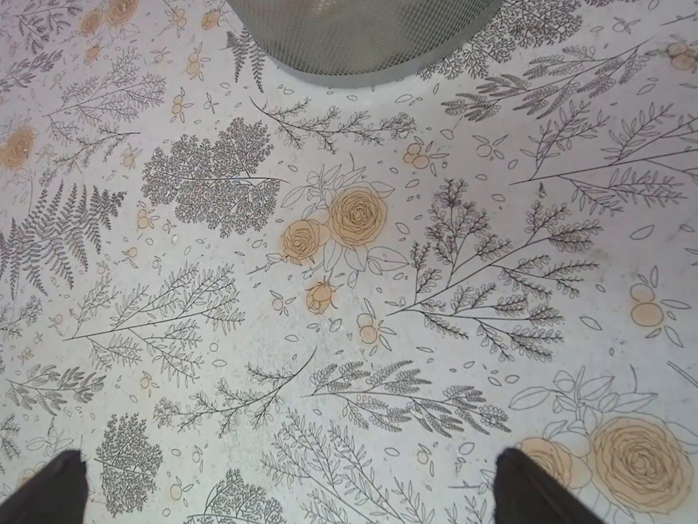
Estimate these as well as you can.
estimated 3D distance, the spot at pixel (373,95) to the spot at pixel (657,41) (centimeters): 15.9
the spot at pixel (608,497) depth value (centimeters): 22.3
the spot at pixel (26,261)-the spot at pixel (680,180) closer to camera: spot at pixel (680,180)
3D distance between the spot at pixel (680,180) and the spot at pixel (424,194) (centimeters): 12.6
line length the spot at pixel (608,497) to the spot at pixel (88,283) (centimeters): 36.5
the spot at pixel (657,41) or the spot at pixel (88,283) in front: spot at pixel (657,41)
